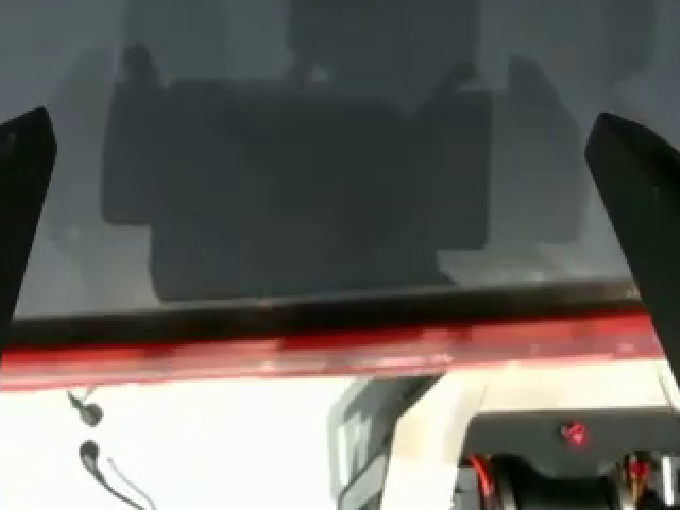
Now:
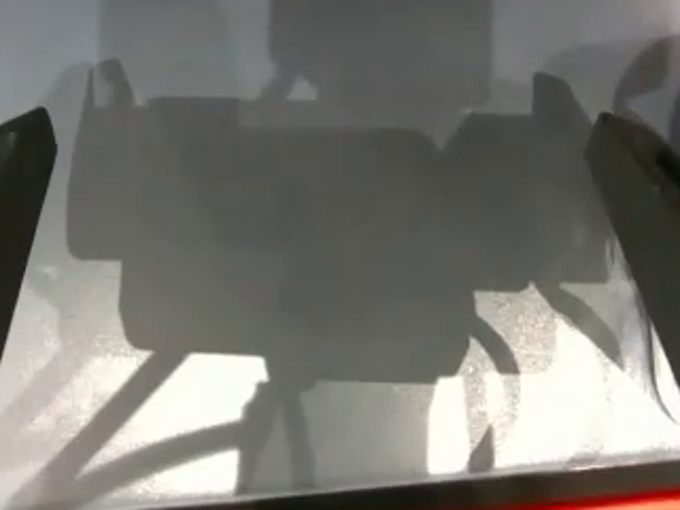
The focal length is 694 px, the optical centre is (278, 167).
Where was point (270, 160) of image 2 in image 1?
out of view
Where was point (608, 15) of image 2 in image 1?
out of view
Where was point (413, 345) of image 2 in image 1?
[509, 158]
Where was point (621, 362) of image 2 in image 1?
out of view
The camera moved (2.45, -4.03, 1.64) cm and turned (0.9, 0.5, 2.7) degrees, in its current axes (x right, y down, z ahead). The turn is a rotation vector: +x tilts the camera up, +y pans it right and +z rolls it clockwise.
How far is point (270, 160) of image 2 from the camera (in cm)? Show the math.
Match in image 1: out of view, so can't triangulate
Estimated depth ≈ 15.3 cm
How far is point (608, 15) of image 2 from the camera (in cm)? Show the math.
Match in image 1: out of view, so can't triangulate
Estimated depth ≈ 15.0 cm
